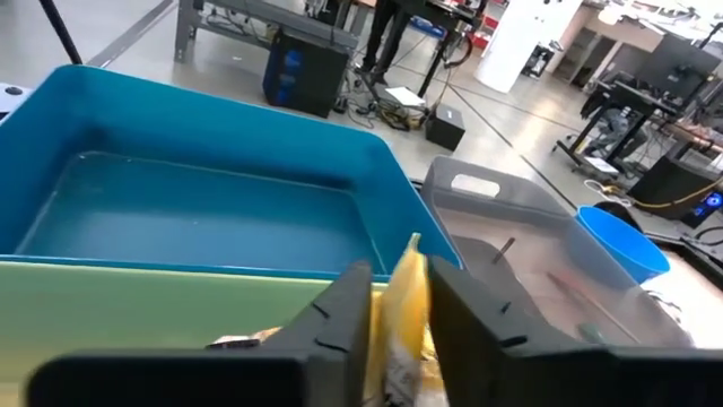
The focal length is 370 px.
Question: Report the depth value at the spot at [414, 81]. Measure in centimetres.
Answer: 428.6 cm

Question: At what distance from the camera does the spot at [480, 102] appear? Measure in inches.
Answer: 201.3 in

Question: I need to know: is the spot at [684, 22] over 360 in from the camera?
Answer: nope

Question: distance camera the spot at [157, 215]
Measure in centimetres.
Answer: 25.6 cm

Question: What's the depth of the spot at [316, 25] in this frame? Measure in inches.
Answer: 100.3 in

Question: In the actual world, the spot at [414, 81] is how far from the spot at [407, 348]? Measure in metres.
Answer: 4.493 m

